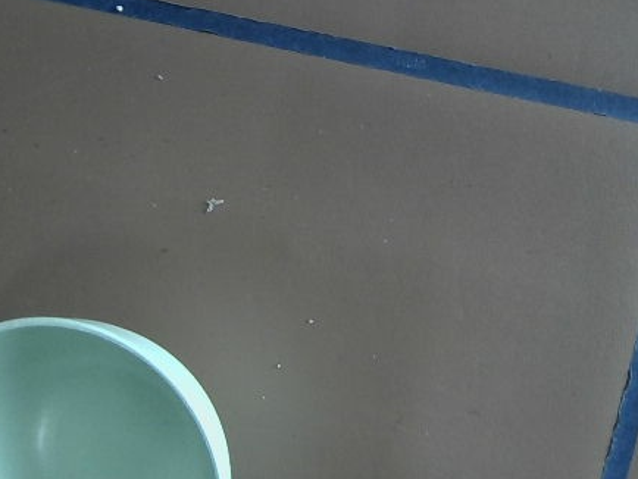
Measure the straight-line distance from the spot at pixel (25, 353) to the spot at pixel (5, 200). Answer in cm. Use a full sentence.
From the spot at pixel (25, 353) to the spot at pixel (5, 200) it is 7.5 centimeters.
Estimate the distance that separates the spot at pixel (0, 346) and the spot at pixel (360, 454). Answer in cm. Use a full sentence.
The estimated distance from the spot at pixel (360, 454) to the spot at pixel (0, 346) is 15.1 centimeters.
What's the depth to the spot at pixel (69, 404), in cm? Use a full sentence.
From the lens, the spot at pixel (69, 404) is about 30.1 centimeters away.
